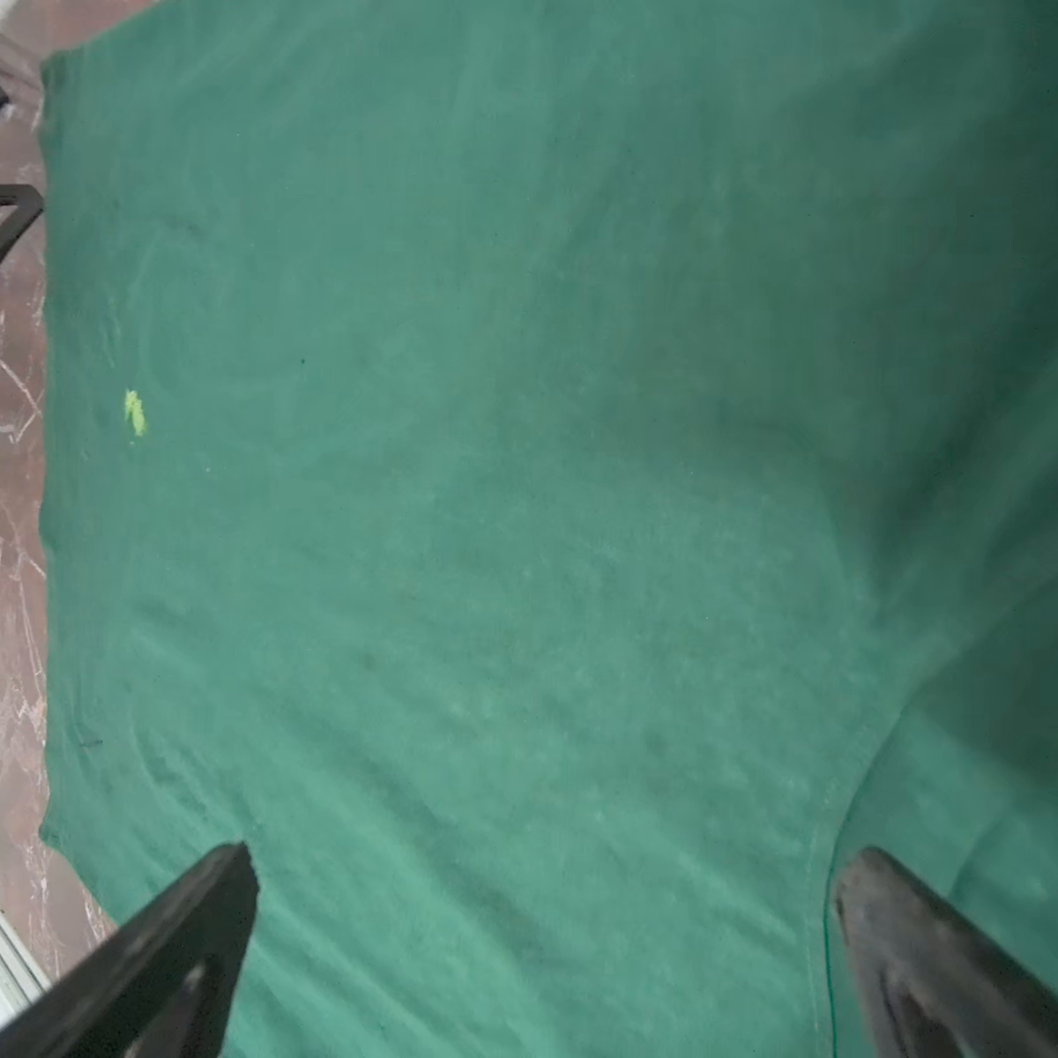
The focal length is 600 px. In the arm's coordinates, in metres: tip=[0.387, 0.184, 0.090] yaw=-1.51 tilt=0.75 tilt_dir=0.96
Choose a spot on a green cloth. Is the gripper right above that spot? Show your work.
Green cloth: pixel (763, 468)
Going straight down, the gripper lands at: (707, 729)
Offset right in the image ≈ 0.014 m
Offset up in the image ≈ 0.063 m
Image right, in the arm's axes = (cos(yaw), sin(yaw)) = (cos(-1.51), sin(-1.51)) = (0.061, -0.998)
Image up, in the arm's axes = (-sin(yaw), cos(yaw)) = (0.998, 0.061)
Move = offset right · image right + offset up · image up = 0.014 · (0.061, -0.998) + 0.063 · (0.998, 0.061) = (0.064, -0.010) m
New position = tip + move = (0.387, 0.184) + (0.064, -0.010) = (0.451, 0.174) m
Distance to move = √(0.064² + (-0.010)²) = 0.065 m
Lined up (within 0.02 m)? 0.065 ≥ 0.02, so no
